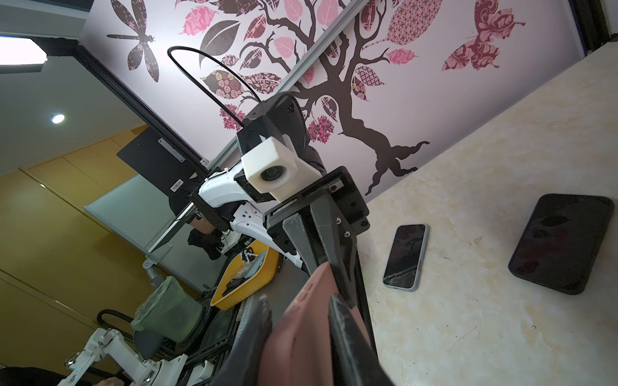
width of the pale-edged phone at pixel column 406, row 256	3 inches.
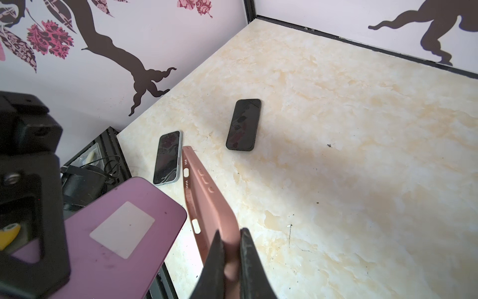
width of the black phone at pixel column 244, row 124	3 inches.
